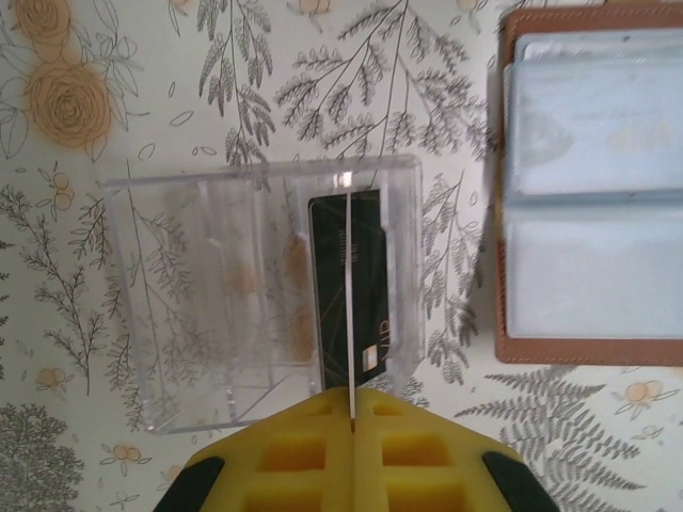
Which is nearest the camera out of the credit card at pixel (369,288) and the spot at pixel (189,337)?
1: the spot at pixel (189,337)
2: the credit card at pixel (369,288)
2

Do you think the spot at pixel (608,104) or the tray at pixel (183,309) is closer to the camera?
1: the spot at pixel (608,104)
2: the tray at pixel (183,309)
1

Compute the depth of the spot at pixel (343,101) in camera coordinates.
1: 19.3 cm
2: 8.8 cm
1

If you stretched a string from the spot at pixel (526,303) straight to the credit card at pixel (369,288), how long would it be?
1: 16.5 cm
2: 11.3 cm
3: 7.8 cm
3

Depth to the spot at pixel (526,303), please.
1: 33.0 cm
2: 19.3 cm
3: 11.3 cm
2

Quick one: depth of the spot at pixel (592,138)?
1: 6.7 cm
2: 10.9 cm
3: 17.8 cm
3

